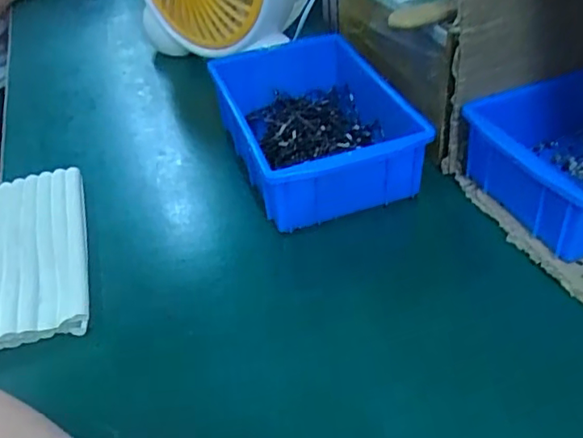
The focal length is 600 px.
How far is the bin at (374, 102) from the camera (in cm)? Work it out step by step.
Edge pixels: (248, 178), (433, 126)
Actual size ≈ 16.5 cm
Size in pixels = √((433 - 248)² + (178 - 126)²) = 192 px
Distance from the camera = focal length · actual size / size in pixels = 600 · 16.5 / 192 = 51.6 cm
